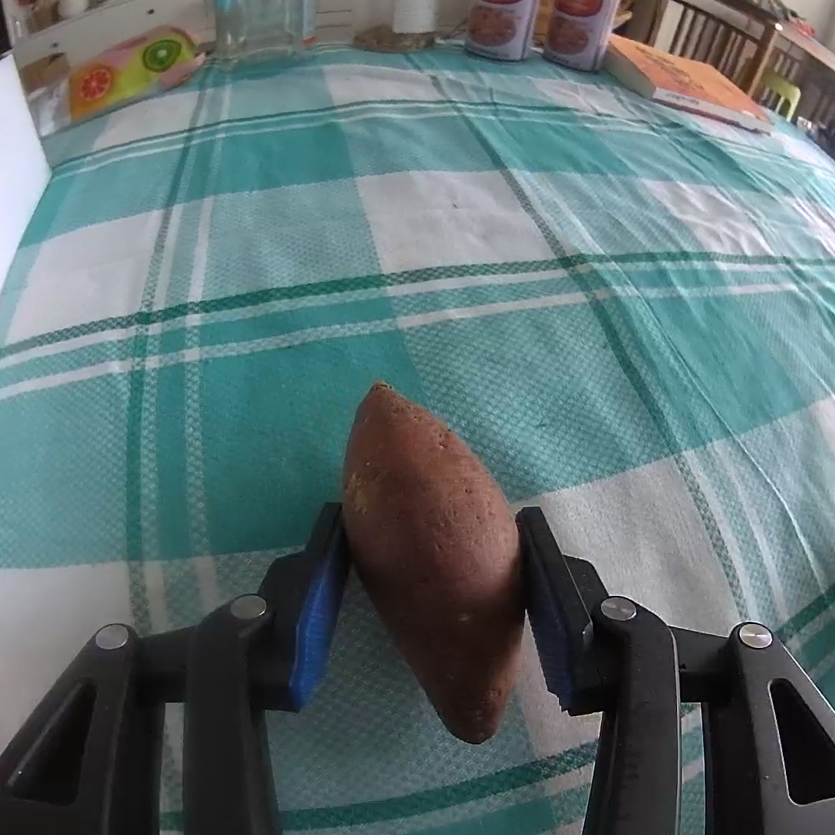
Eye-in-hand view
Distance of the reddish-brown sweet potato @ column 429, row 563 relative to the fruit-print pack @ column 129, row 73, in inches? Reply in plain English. Measured point to point, the fruit-print pack @ column 129, row 73 and the reddish-brown sweet potato @ column 429, row 563 are 16.3 in apart.
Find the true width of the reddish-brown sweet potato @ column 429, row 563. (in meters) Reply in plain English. The reddish-brown sweet potato @ column 429, row 563 measures 0.036 m across.
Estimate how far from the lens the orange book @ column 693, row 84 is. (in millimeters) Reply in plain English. The distance between the lens and the orange book @ column 693, row 84 is 371 mm.
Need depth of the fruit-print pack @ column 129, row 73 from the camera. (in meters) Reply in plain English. From the viewpoint of this photo, the fruit-print pack @ column 129, row 73 is 0.256 m away.
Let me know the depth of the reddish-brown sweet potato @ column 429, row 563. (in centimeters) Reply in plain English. The depth of the reddish-brown sweet potato @ column 429, row 563 is 9.1 cm.
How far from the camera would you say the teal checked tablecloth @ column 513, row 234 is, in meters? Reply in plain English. Measured from the camera, the teal checked tablecloth @ column 513, row 234 is 0.206 m away.
